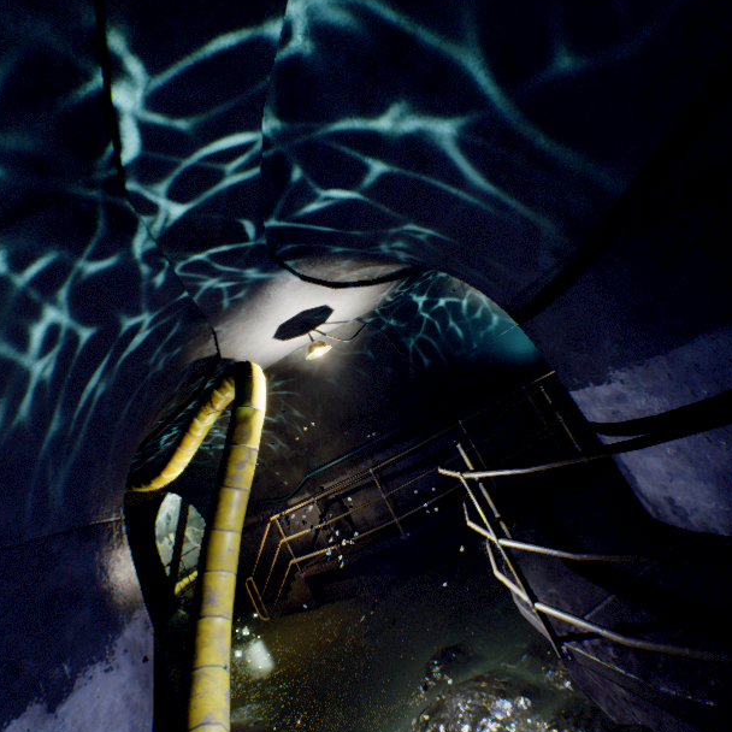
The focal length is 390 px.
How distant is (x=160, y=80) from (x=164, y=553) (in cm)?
2138

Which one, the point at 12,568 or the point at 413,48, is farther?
the point at 12,568

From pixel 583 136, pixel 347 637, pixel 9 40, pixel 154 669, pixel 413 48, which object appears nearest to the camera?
pixel 9 40

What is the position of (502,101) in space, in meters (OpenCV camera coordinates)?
(0.83, -1.61, 2.38)

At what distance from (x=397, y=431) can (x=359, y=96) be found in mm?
6639

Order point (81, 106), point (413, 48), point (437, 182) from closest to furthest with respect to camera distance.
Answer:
1. point (81, 106)
2. point (413, 48)
3. point (437, 182)

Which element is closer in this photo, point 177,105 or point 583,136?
point 177,105

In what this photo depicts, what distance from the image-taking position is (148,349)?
13.0 feet

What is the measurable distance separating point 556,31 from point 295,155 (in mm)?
1697

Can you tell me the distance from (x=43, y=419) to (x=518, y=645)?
16.0 ft

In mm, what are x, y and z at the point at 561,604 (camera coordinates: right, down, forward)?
(1462, 1791, 2876)

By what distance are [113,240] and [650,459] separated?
14.1 ft

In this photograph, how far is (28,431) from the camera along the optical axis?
2739 mm

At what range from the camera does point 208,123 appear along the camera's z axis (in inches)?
86.9

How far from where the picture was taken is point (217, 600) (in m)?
3.92

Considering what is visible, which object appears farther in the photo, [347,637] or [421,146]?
[347,637]

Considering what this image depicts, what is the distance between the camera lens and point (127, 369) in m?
3.78

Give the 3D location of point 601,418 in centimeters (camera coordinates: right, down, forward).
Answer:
(201, 45, 332)

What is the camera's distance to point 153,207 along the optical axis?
2.55 m

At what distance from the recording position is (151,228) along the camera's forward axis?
269 centimetres

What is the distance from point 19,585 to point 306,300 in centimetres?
384

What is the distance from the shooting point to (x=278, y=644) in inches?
295

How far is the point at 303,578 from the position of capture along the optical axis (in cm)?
775
